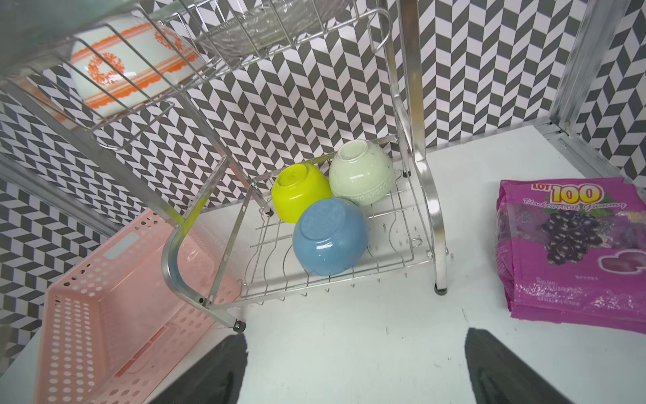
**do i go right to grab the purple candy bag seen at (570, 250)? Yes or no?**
Yes

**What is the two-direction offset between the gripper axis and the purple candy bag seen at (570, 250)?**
Right by 0.243 metres, down by 0.051 metres.

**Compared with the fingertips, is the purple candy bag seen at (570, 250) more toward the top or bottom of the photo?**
Top.

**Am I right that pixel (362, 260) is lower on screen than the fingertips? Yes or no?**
No.

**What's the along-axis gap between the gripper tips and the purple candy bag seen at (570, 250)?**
Roughly 0.127 metres.

